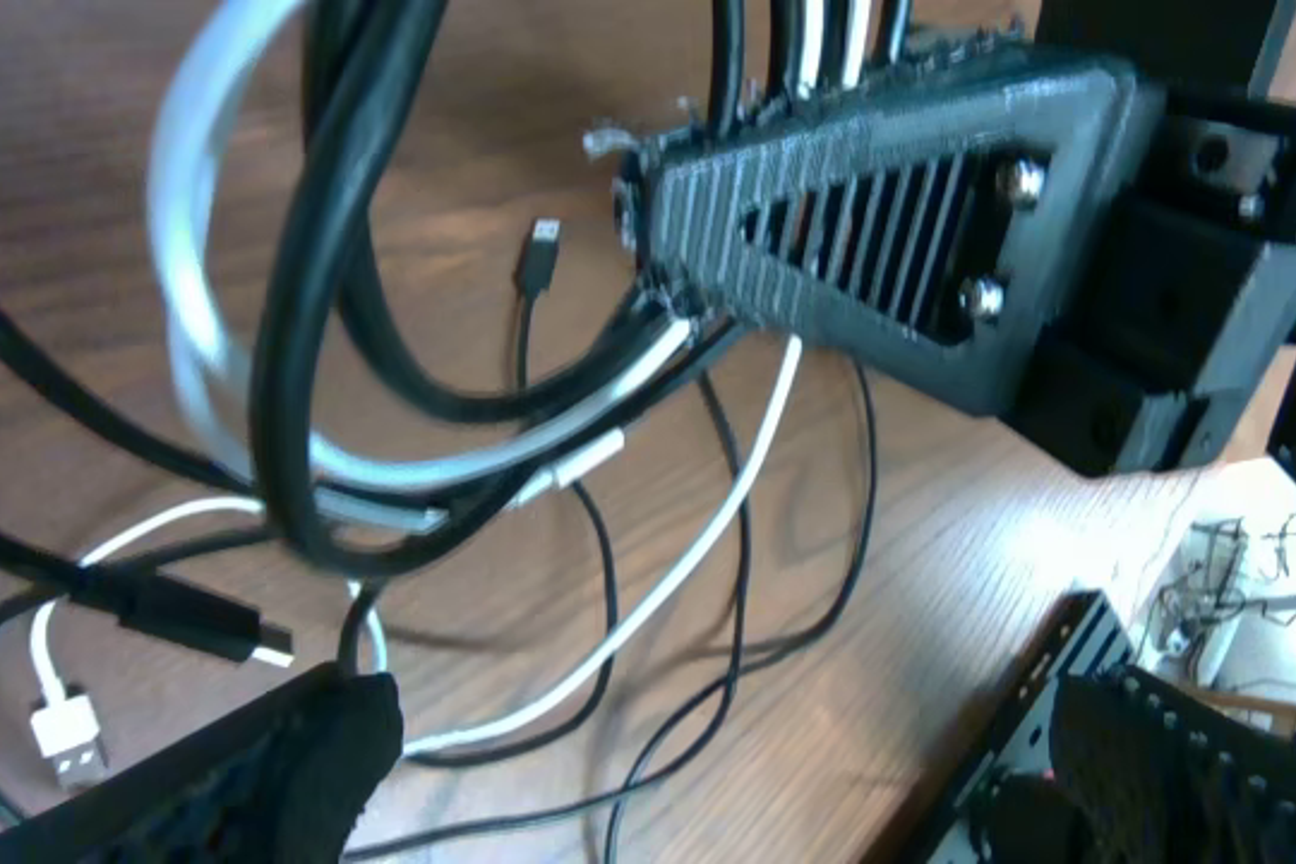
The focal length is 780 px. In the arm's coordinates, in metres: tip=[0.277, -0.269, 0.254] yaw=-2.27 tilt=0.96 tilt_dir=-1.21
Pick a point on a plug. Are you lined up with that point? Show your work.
Plug: at (68, 735)
Spot straight below the gripper: (334, 703)
Offset right in the picture ≈ -0.077 m
Offset up in the picture ≈ -0.011 m
Picture right, in the arm's axes = (cos(yaw), sin(yaw)) = (cos(-2.27), sin(-2.27)) = (-0.644, -0.765)
Picture up, in the arm's axes = (-sin(yaw), cos(yaw)) = (0.765, -0.644)
Move = offset right × picture right + offset up × picture up = -0.077 × (-0.644, -0.765) + (-0.011) × (0.765, -0.644) = (0.041, 0.066) m
New position = tip + move = (0.277, -0.269) + (0.041, 0.066) = (0.318, -0.203) m
Length of the move = √(0.041² + 0.066²) = 0.078 m
Lined up (within 0.02 m)? 0.078 ≥ 0.02, so no
